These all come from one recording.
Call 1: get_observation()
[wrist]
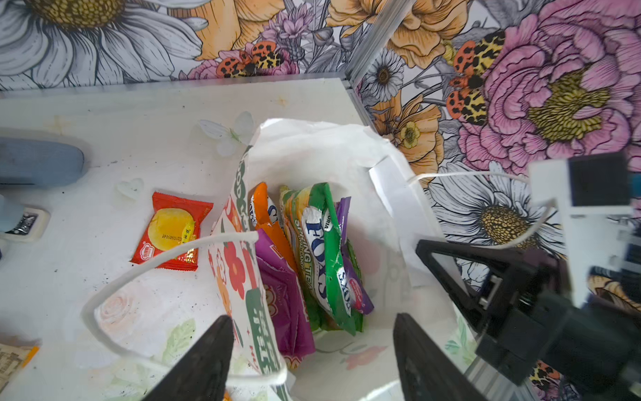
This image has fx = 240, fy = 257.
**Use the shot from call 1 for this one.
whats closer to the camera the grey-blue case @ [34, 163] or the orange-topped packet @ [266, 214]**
the orange-topped packet

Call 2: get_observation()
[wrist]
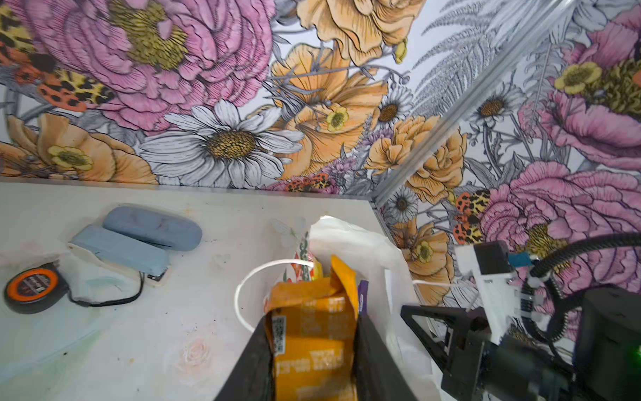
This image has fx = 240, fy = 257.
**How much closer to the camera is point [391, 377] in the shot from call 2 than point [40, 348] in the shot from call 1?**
201 mm

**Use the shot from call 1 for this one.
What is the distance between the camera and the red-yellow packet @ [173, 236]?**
approx. 341 mm

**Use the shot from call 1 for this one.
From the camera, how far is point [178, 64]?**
approx. 439 mm

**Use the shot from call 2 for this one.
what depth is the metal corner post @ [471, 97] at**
approx. 642 mm

